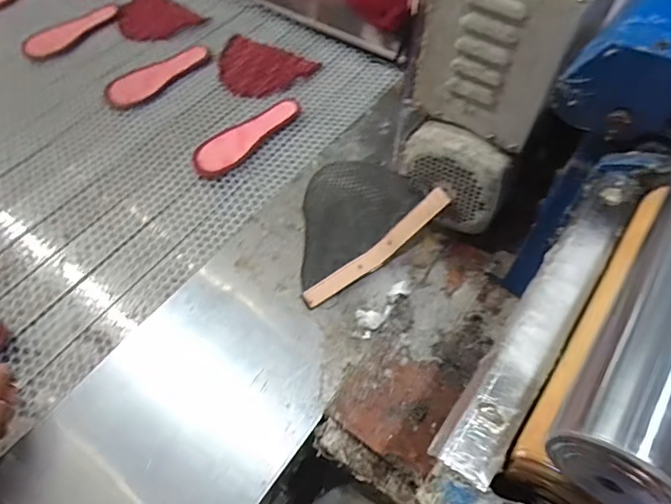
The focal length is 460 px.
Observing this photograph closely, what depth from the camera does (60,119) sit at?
78.4 cm

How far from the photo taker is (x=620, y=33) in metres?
0.334

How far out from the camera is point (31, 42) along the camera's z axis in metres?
0.859

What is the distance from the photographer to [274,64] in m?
0.898

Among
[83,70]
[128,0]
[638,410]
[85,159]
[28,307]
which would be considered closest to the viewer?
[638,410]

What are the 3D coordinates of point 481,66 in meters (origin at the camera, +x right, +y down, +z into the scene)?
(0.148, -0.188, 0.467)

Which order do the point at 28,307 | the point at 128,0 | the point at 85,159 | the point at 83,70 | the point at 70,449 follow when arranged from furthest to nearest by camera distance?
the point at 128,0 → the point at 83,70 → the point at 85,159 → the point at 28,307 → the point at 70,449

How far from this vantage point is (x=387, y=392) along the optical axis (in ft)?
1.662

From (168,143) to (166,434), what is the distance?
0.472 meters

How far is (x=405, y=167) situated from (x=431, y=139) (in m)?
0.054

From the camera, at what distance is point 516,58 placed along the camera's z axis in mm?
438

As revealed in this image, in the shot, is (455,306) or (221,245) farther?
(221,245)

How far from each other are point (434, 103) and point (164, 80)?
1.838ft

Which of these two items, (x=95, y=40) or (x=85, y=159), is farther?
(x=95, y=40)

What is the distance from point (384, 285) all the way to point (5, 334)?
1.598 ft

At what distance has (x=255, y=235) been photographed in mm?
644

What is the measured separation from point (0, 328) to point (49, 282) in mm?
83

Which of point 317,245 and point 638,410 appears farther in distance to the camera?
point 317,245

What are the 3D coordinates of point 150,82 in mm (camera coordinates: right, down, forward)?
(-338, -310, 842)

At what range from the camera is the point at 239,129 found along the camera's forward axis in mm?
805

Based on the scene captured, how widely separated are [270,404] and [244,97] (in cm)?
56.6

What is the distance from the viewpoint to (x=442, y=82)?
50.5 centimetres

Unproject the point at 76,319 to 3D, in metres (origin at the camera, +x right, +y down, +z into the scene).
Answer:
(-0.348, 0.091, 0.619)
